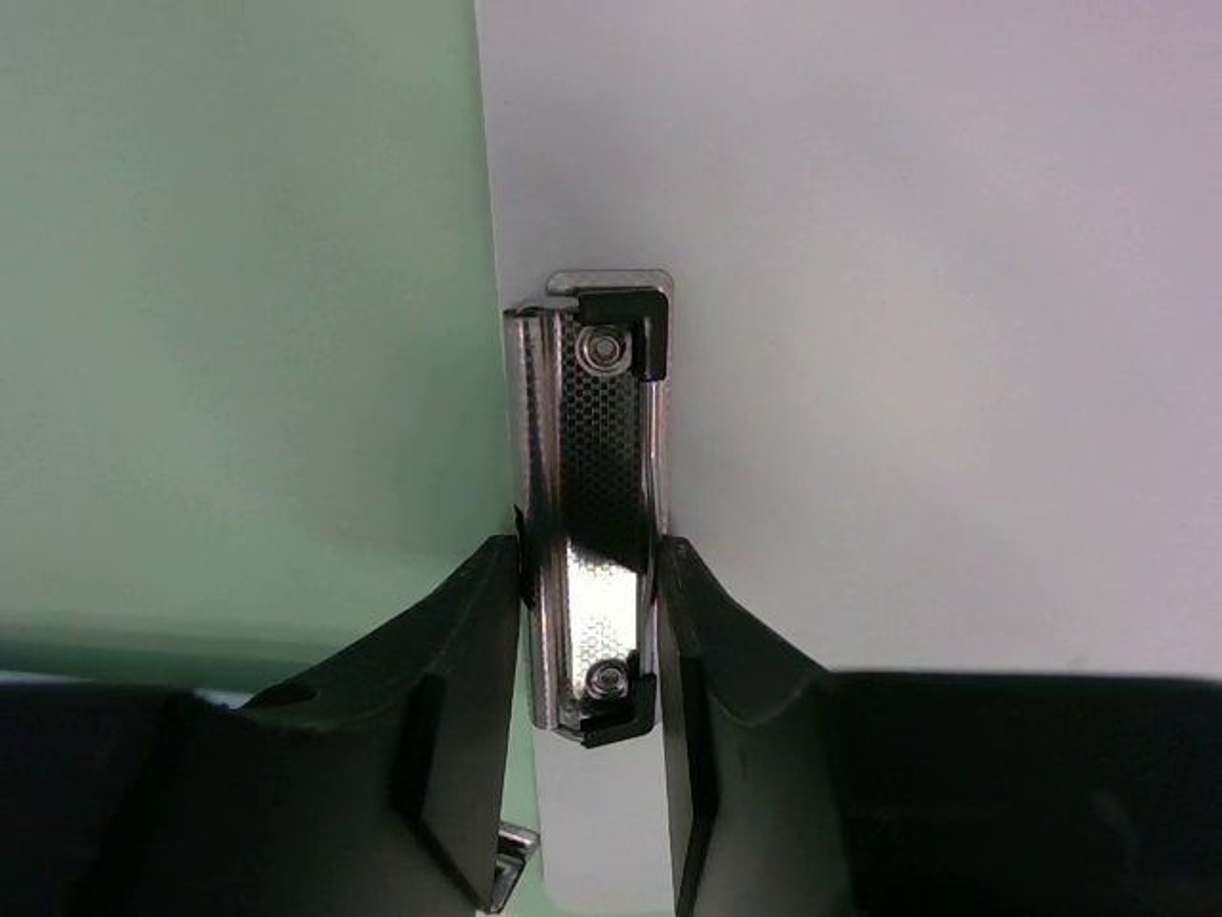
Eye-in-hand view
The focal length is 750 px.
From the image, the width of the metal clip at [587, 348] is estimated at 0.027 m.
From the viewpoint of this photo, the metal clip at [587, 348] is 0.127 m away.
